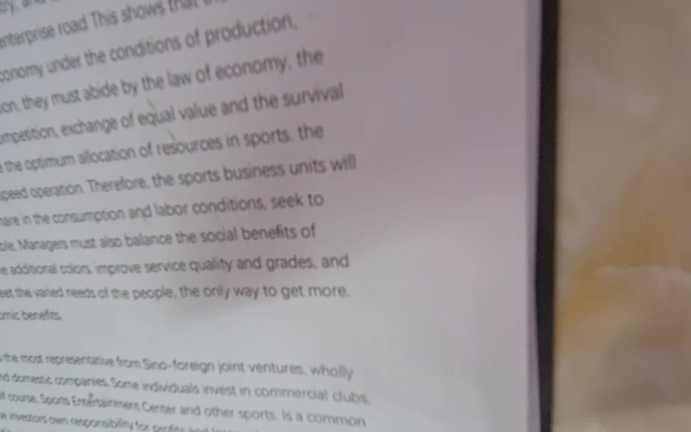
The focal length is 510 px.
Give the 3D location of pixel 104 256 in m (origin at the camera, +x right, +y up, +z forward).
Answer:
(-0.062, -0.010, 0.127)

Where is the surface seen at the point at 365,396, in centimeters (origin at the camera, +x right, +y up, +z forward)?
(0.5, -4.2, 12.3)

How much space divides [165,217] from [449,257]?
0.067 metres

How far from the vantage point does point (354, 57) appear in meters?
0.104

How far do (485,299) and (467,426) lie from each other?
31 millimetres

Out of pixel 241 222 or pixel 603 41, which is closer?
pixel 603 41

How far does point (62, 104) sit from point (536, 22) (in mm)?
104

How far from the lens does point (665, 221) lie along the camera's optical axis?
3.97 inches

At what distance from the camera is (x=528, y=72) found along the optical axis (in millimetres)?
99

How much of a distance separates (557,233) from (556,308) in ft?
0.052

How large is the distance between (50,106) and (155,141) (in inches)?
1.10

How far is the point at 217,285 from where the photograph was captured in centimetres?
12.3

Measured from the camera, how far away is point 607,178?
101mm

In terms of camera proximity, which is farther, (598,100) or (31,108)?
(31,108)

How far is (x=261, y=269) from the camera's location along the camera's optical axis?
0.119m

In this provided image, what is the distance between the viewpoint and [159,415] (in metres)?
0.137

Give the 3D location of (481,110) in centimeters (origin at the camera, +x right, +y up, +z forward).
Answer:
(2.6, 1.9, 10.2)

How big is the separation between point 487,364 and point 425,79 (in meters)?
0.061

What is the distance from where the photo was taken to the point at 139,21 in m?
0.111

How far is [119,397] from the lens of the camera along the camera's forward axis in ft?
0.455

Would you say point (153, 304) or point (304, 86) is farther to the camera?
point (153, 304)
